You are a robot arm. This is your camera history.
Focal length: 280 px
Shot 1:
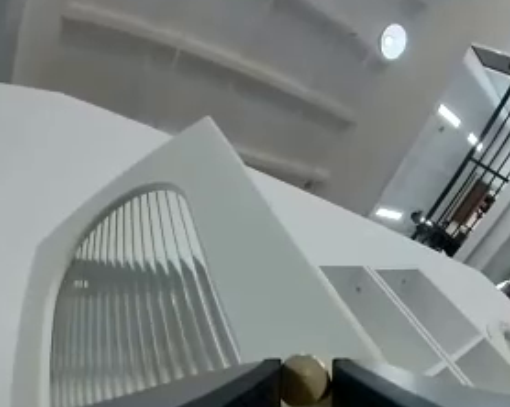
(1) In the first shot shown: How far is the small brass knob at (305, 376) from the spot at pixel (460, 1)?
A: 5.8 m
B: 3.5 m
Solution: A
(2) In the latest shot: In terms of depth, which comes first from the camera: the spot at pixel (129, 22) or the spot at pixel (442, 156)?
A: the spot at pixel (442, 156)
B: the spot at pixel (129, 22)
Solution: B
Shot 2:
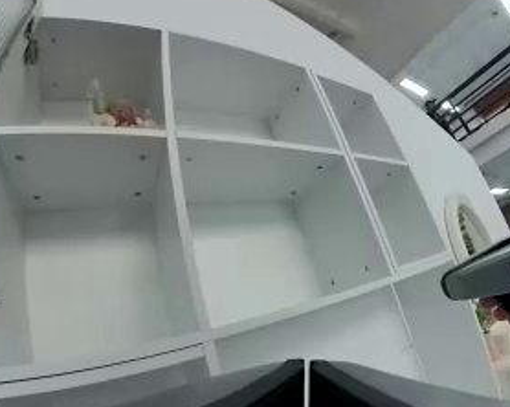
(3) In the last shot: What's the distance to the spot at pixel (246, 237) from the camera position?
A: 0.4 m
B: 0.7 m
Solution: B
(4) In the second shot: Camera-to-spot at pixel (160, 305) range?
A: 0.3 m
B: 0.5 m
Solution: B
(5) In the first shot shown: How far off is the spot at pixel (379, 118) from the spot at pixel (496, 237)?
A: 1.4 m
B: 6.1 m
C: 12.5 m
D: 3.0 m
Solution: D
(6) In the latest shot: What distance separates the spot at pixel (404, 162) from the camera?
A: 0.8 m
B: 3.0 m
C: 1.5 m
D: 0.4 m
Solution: A
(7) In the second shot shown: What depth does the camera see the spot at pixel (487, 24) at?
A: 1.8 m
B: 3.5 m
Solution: B
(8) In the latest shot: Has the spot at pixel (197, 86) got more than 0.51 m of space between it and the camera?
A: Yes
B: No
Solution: A
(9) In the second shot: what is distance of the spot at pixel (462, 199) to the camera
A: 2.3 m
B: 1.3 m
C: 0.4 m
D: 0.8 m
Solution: B
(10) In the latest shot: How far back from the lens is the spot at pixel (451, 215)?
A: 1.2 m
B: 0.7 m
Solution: A
